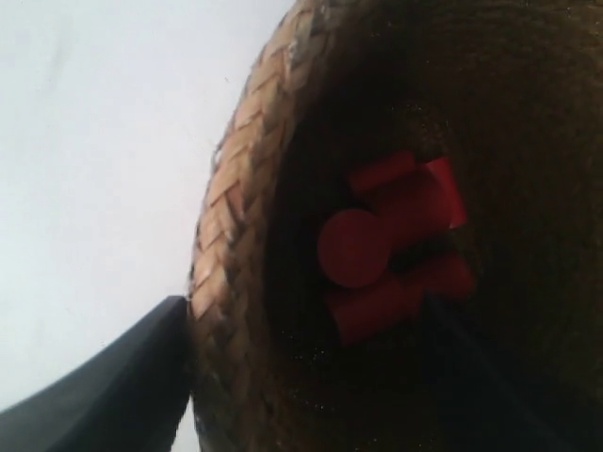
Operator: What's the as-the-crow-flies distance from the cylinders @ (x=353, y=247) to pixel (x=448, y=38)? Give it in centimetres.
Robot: Approx. 13.8 centimeters
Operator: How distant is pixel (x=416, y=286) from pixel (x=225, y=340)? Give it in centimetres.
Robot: Approx. 25.2 centimeters
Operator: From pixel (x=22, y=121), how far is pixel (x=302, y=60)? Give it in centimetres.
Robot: Approx. 27.1 centimeters
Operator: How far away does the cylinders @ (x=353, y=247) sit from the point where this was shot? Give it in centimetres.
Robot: Approx. 30.7 centimeters
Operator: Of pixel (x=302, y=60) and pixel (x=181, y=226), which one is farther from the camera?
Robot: Pixel (x=181, y=226)
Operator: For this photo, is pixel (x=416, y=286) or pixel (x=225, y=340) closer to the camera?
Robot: Pixel (x=225, y=340)
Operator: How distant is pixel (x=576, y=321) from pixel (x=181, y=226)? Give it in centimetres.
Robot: Approx. 26.5 centimeters
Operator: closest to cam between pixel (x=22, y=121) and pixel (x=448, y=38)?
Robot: Pixel (x=448, y=38)
